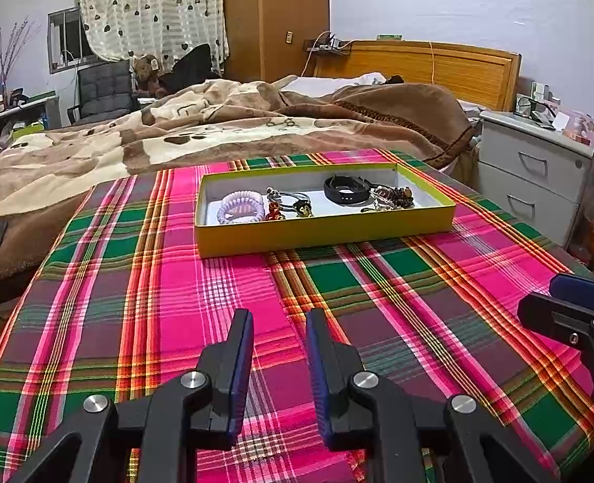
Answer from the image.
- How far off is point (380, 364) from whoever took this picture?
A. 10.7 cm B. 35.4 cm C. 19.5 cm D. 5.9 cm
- C
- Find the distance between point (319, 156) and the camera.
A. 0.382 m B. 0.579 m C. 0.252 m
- B
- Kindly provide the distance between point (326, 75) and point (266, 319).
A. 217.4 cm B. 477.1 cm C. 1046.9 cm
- A
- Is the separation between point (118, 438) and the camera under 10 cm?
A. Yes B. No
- A
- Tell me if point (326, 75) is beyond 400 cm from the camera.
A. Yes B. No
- B
